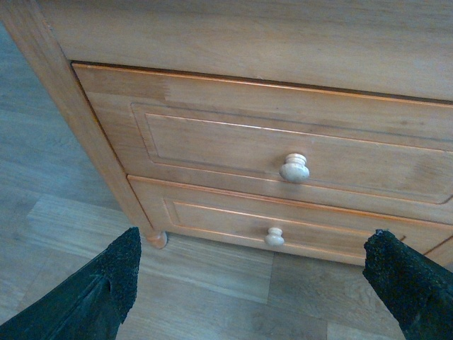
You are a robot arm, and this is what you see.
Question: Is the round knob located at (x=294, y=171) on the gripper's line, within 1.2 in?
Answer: No

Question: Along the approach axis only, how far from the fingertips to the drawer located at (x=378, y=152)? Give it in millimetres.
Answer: 129 mm

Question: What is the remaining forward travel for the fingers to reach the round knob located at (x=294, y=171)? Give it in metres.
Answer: 0.129 m

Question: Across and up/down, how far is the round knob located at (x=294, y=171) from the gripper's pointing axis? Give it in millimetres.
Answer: Right: 48 mm, then down: 46 mm

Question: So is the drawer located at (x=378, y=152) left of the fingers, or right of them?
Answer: Right

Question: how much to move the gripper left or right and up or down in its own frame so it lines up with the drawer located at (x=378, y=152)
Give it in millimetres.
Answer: Right: 114 mm, then down: 29 mm

